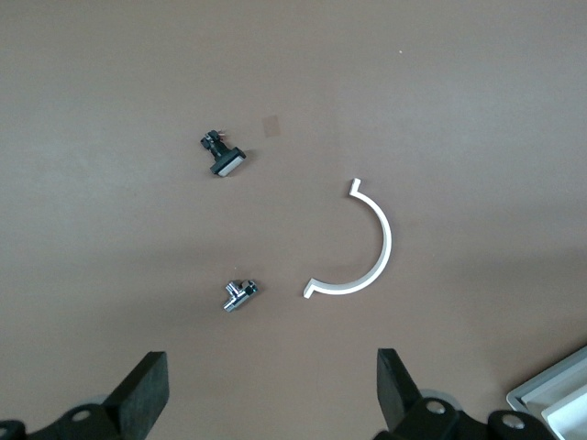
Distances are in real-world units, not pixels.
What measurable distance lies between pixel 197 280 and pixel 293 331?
6.78 inches

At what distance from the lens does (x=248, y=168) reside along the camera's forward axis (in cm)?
54.3

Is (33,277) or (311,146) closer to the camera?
(311,146)

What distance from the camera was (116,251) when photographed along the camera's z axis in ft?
1.86

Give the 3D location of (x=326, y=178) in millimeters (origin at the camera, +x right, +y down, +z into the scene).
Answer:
(46, -69, 540)

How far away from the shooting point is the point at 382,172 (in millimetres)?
535

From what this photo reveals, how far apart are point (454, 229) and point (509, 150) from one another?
140 mm

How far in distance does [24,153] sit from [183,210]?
268 millimetres

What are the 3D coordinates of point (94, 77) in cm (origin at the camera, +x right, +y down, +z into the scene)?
(-30.7, -22.3, 53.7)

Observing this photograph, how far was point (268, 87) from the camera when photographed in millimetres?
528

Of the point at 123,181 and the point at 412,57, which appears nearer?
the point at 412,57

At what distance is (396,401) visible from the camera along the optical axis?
0.390 ft

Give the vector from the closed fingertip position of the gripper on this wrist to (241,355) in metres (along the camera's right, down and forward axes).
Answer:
(-0.079, 0.151, 0.412)

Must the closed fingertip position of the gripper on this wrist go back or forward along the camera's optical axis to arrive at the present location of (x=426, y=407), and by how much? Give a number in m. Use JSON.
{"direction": "back", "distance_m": 0.060}

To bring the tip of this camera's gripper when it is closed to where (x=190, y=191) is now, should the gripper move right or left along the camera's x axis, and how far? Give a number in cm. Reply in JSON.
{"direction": "left", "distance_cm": 15.4}

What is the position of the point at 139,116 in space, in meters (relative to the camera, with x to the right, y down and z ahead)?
(-0.239, -0.164, 0.541)

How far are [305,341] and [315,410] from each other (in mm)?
120

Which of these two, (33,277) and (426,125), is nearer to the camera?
(426,125)

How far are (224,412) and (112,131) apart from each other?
0.49 m

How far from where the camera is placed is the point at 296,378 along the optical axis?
1.893 feet

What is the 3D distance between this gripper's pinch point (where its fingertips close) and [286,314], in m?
0.41

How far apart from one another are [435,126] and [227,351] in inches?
18.83

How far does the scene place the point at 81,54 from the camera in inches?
21.00

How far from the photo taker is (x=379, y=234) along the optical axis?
1.788ft

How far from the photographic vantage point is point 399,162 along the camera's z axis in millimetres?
532
